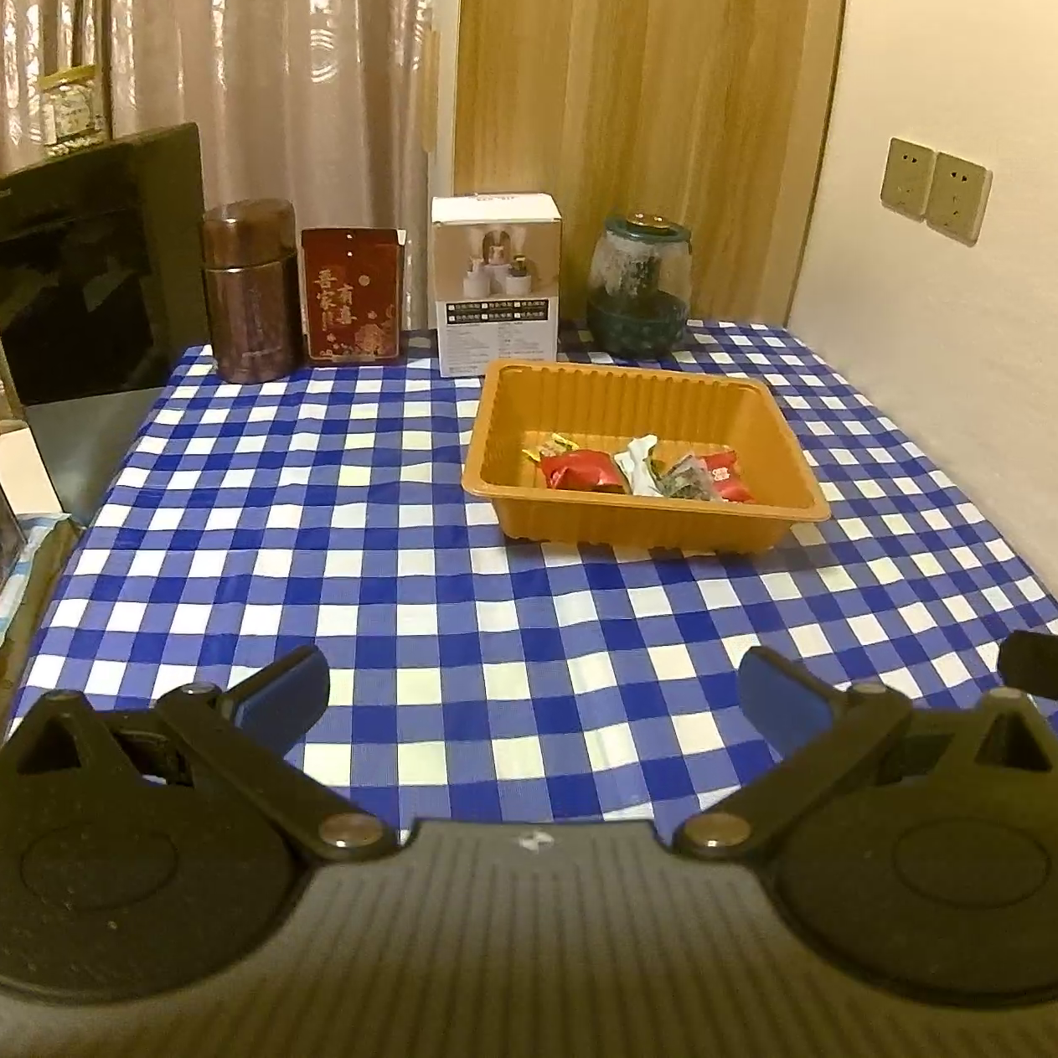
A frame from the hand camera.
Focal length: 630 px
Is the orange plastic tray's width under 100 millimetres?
Nope

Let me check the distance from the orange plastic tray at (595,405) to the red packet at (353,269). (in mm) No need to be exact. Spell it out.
Three hundred one millimetres

